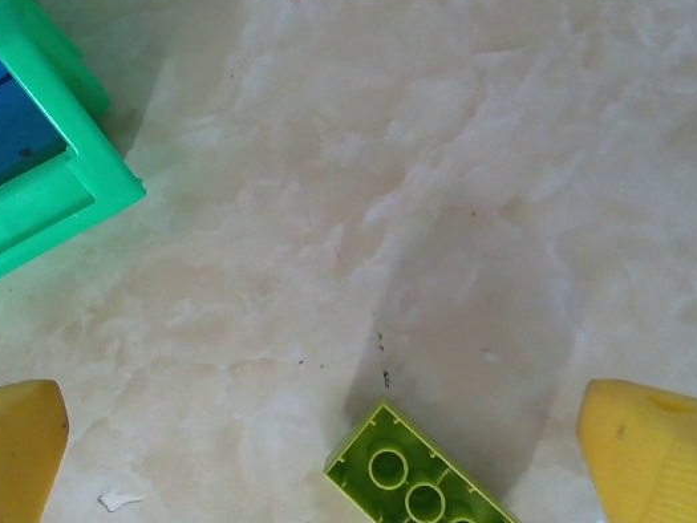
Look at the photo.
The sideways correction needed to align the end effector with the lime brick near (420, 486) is 3.3cm right.
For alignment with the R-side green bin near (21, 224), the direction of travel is left.
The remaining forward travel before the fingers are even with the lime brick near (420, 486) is 4.7cm.
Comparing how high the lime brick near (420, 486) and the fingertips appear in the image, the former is lower.
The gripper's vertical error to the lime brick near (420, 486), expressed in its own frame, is 8.6cm down.
